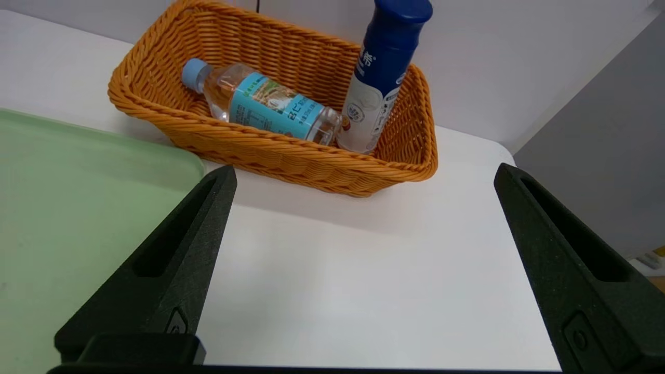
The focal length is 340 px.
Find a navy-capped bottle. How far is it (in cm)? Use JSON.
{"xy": [400, 17], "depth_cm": 25.8}
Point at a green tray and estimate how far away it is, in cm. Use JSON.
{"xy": [95, 183], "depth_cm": 30.3}
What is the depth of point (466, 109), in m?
0.48
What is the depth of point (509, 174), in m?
0.11
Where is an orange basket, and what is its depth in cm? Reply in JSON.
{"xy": [206, 30], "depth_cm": 38.6}
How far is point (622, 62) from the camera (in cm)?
51.7
